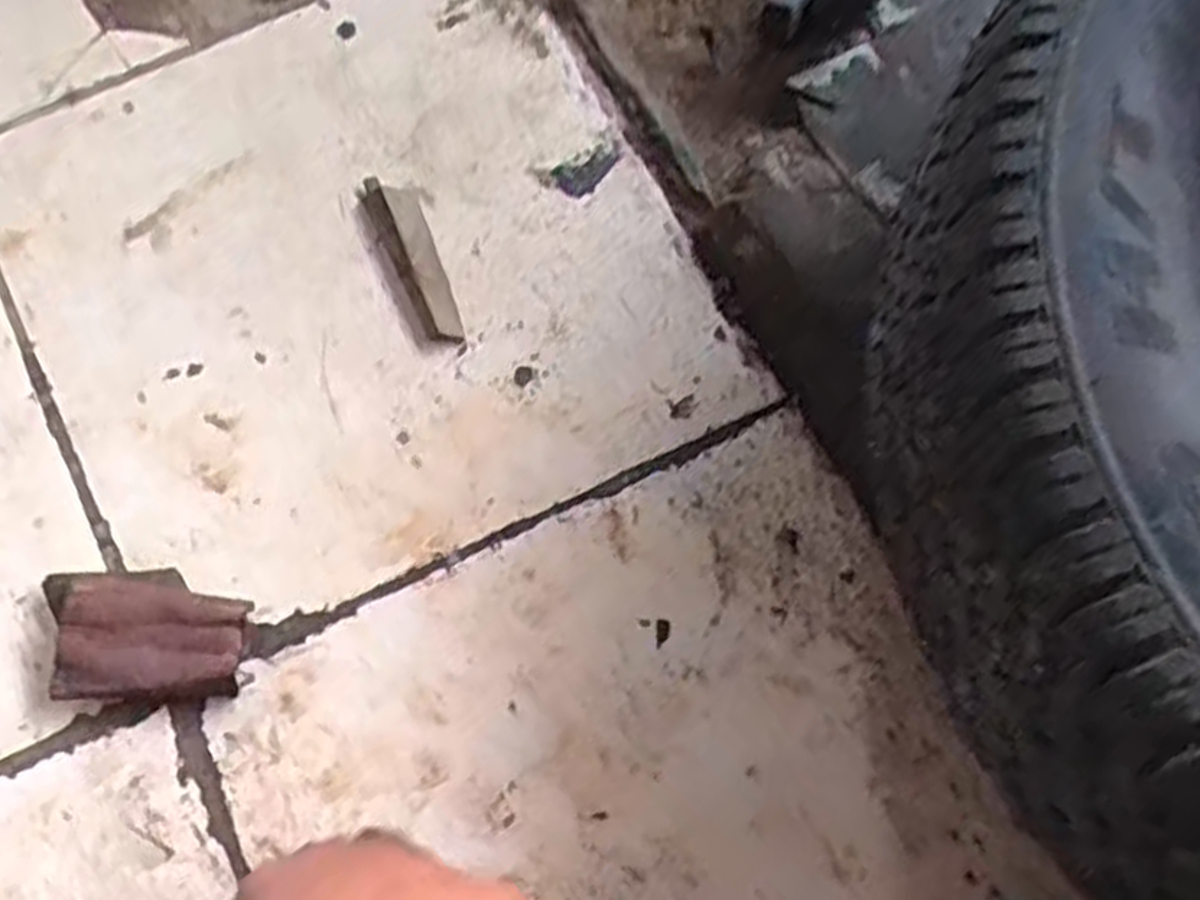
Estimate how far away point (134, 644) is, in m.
0.591
